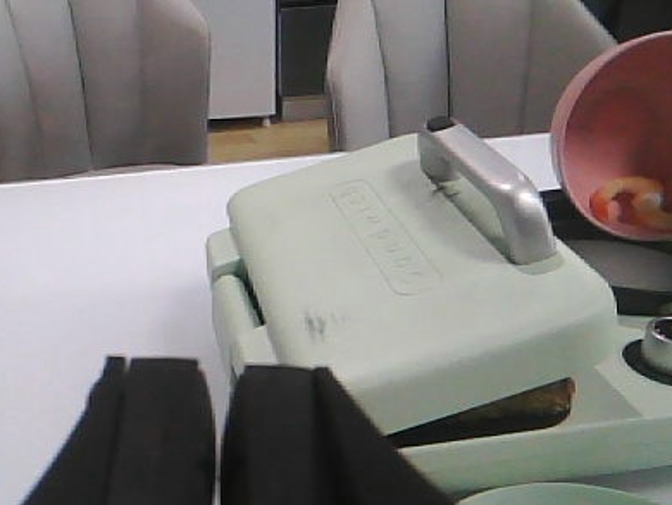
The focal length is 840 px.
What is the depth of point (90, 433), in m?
0.09
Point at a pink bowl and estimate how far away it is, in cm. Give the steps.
Location: (633, 131)
Edge pixels: (637, 38), (669, 237)
Size in the image = sqrt((669 - 637)^2 + (237 - 38)^2) = 202 px
True size ≈ 12.7 cm
Depth = focal length * true size / size in the image = 840 * 12.7 / 202 = 52.8 cm
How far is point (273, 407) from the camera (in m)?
0.10
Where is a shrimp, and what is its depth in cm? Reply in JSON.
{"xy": [629, 200], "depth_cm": 55.2}
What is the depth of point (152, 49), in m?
1.73
